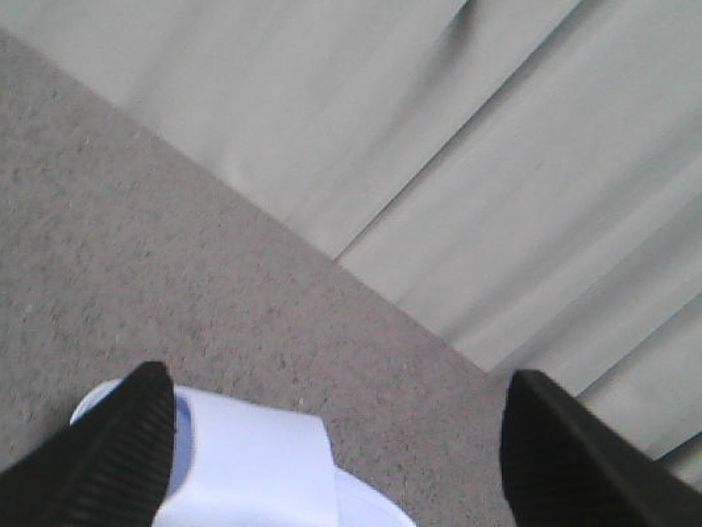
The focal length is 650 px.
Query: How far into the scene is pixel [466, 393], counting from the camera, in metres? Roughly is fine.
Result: 0.70
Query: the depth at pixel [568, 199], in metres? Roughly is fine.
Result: 0.70
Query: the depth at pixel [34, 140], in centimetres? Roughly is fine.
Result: 44
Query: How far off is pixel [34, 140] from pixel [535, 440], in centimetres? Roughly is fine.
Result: 44
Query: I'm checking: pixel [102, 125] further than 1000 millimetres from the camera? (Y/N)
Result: N
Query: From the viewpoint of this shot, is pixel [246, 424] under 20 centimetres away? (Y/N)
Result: N
